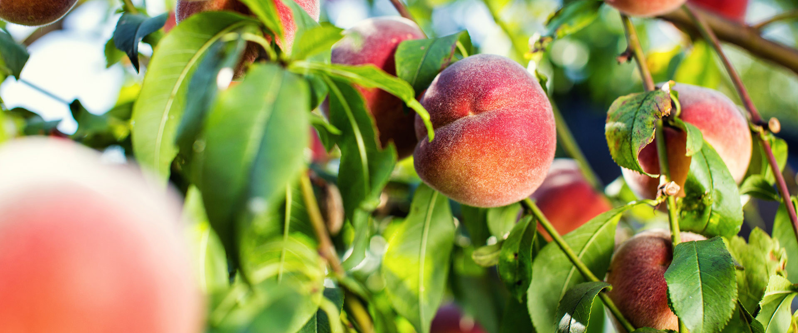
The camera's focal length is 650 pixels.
### Based on this photo, what's the distance between the surface at (658, 277) and the ripe peach at pixel (485, 132) (cm)? Format: JSON
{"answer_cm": 12.1}

### Checking: how far is the surface at (455, 109) from my camera right now (cm)? Format: JSON
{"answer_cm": 34.0}

### How far does the camera sit from the surface at (154, 165) (cm)? Format: JSON
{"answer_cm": 24.6}

### What's the camera depth reading for the ripe peach at pixel (485, 132) (cm)? Format: JSON
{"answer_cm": 33.3}

### From this vantage point, how far off is the surface at (445, 108) (cm)? Format: JSON
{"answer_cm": 34.0}

